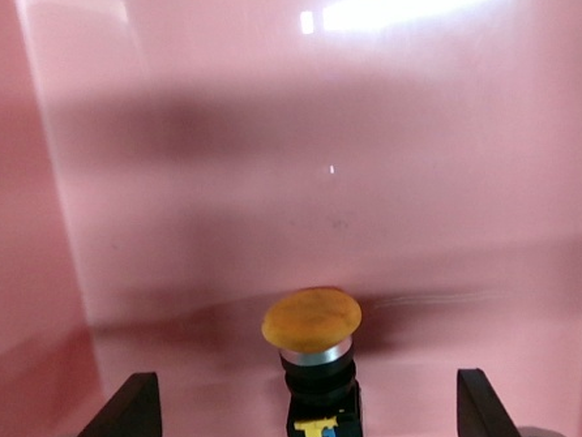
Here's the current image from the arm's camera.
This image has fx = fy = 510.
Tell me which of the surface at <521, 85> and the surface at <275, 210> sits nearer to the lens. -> The surface at <521, 85>
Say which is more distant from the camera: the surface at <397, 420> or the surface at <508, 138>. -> The surface at <397, 420>
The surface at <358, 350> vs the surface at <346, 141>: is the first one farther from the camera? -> Yes
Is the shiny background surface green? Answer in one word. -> No
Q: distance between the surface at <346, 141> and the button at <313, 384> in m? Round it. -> 0.09 m
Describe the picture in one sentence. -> A mushroom-shaped button with an orange cap and a black base stands in front of a shiny pink surface, with two dark gripper fingers at the bottom edge.
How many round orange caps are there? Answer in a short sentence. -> There is one round orange cap.
